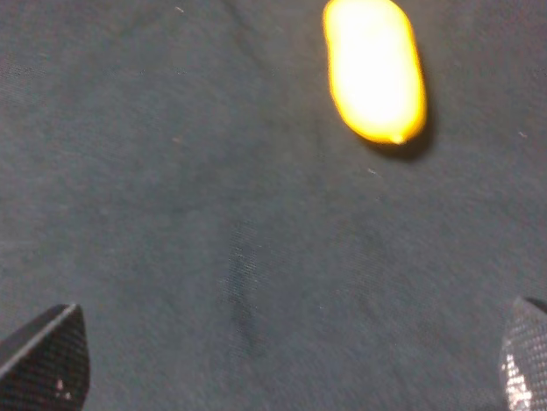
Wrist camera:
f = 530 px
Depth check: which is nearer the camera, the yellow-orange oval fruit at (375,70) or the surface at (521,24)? The yellow-orange oval fruit at (375,70) is the nearer one.
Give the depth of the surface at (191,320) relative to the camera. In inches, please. About 14 inches.
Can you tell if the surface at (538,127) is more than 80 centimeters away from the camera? No
